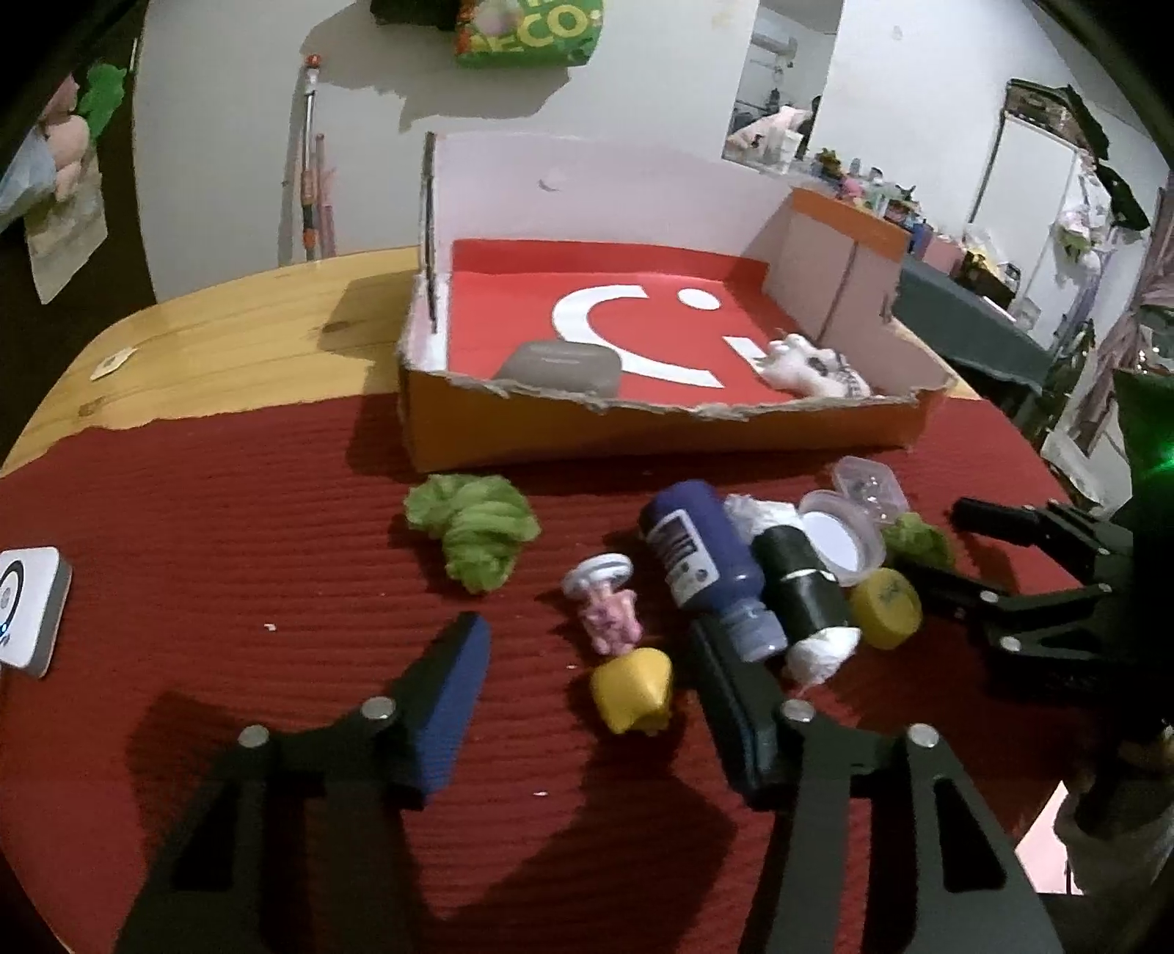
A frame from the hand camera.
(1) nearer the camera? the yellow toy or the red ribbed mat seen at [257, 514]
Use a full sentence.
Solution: Of the yellow toy and the red ribbed mat, the camera is closer to the yellow toy.
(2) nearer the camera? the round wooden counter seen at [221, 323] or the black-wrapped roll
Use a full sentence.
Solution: Of the round wooden counter and the black-wrapped roll, the camera is closer to the black-wrapped roll.
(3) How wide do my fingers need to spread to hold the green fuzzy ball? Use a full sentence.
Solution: To fit around the green fuzzy ball, the fingers should spread 3.7 cm.
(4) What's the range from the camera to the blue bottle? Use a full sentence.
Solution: The picture puts the blue bottle at a depth of 12.0 cm.
